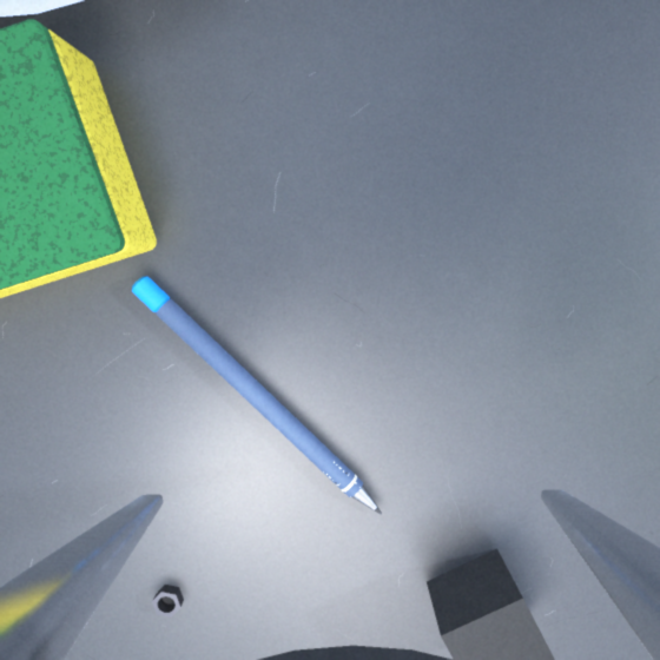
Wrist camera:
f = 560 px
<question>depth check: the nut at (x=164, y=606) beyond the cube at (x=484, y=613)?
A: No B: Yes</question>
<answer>B</answer>
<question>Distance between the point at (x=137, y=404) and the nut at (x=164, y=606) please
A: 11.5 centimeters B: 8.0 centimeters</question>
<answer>B</answer>
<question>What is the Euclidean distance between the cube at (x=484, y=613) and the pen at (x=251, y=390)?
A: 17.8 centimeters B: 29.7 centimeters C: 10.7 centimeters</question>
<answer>C</answer>
